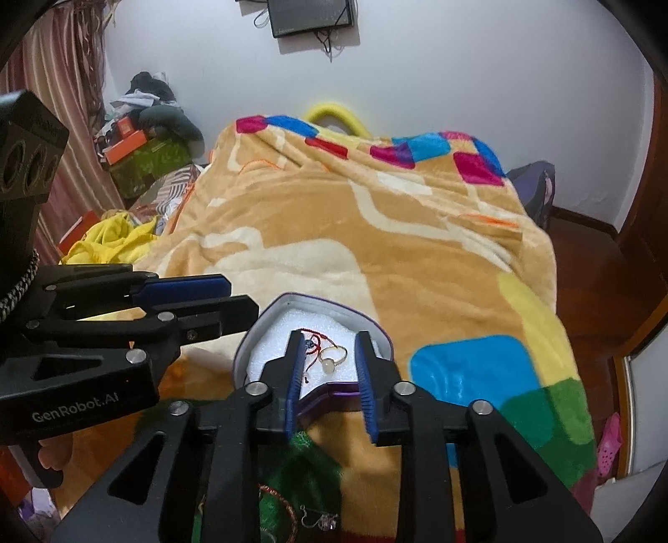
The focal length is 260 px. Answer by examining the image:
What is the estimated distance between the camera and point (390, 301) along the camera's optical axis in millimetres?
212

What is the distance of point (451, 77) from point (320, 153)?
3.149 feet

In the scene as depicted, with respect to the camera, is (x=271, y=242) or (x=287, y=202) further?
(x=287, y=202)

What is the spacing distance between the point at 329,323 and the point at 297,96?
1375mm

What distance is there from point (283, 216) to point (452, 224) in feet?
0.718

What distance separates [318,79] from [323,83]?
0.034 metres

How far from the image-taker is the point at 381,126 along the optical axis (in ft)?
3.783

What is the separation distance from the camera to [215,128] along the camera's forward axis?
1361 millimetres

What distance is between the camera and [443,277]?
8.72 inches

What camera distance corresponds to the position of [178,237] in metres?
0.330

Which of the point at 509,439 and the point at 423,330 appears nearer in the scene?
the point at 509,439

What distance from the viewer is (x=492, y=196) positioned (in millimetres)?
430

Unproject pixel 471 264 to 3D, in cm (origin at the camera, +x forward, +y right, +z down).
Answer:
(23.2, 14.8, -1.2)

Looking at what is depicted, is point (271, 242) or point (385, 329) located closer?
point (385, 329)

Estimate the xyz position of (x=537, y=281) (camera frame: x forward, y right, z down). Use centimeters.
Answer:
(29.9, 32.9, 0.8)

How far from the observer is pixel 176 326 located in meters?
0.085

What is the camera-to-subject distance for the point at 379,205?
29.0 centimetres
